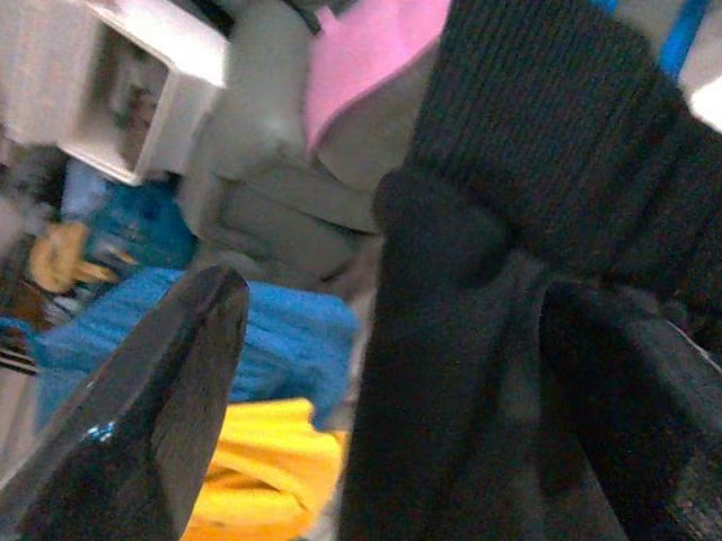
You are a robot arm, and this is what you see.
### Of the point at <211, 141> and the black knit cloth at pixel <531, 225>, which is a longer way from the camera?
The point at <211, 141>.

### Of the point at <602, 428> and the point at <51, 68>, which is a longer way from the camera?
The point at <51, 68>.

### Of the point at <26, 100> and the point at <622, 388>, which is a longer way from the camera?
The point at <26, 100>.

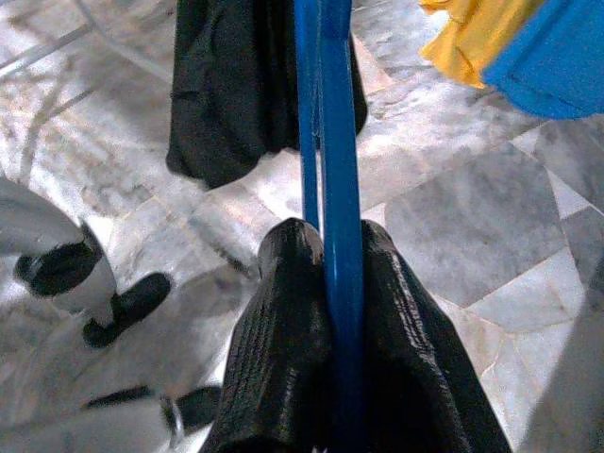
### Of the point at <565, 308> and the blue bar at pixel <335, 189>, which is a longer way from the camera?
The point at <565, 308>.

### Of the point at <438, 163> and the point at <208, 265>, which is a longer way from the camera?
The point at <438, 163>.

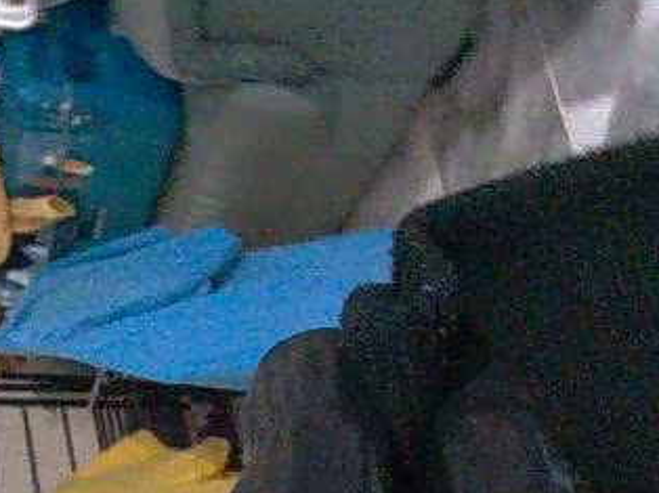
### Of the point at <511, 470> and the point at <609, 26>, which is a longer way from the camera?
The point at <609, 26>.

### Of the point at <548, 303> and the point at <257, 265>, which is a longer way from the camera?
The point at <257, 265>.

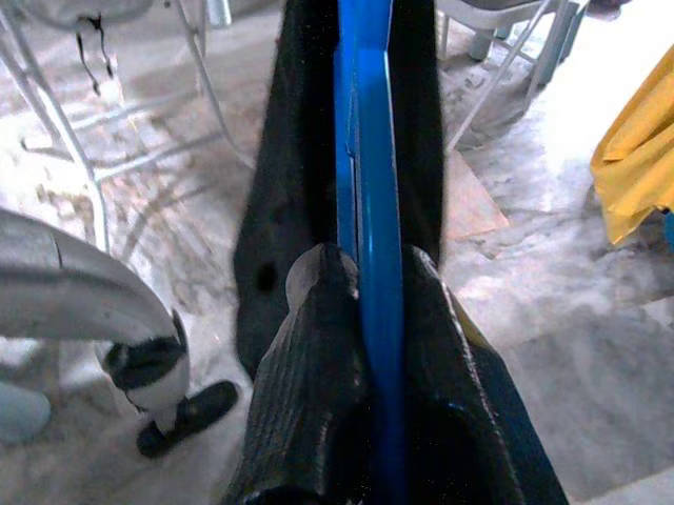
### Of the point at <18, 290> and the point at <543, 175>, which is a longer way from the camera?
The point at <543, 175>.

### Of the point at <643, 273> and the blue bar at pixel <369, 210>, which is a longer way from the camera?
The point at <643, 273>.

